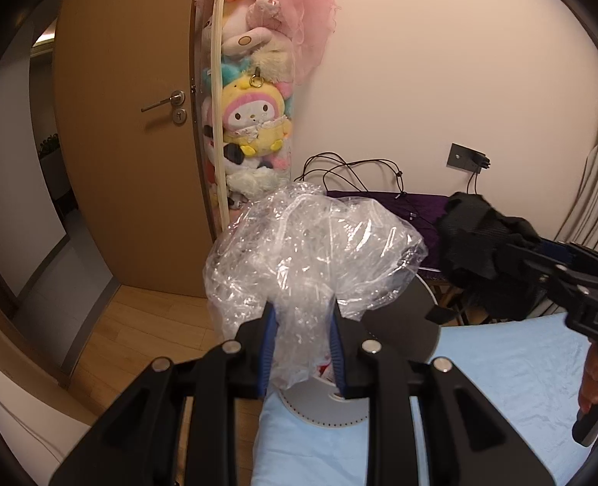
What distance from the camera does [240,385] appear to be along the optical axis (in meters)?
0.062

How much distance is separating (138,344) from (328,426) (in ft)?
3.497

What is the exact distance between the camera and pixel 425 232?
640 mm

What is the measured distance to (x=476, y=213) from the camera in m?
0.123

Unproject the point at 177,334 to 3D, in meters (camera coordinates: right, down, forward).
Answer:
(-0.612, 0.458, 1.014)

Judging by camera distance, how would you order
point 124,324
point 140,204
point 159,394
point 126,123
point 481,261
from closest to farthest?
point 159,394 < point 481,261 < point 126,123 < point 140,204 < point 124,324

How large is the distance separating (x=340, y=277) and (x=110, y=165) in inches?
42.00

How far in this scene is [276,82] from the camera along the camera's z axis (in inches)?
18.03

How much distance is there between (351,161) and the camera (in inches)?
30.57

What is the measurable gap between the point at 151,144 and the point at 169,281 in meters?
0.740

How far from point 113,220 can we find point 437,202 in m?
1.436

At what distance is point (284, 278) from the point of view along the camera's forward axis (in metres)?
0.109

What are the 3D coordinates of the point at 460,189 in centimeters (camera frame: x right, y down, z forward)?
(64.8, -21.6, 76.7)

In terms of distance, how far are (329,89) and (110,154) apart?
879 millimetres

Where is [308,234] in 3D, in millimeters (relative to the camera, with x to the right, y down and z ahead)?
(5, -4, 120)

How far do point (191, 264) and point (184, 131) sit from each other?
1.999ft

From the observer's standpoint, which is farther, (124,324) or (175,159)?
(124,324)

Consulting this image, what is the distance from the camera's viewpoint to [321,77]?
61.2 cm

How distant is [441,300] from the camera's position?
890 millimetres

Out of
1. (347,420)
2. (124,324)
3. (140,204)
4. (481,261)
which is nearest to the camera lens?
(481,261)

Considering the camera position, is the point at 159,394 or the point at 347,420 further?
the point at 347,420

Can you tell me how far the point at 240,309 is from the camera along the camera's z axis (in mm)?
109
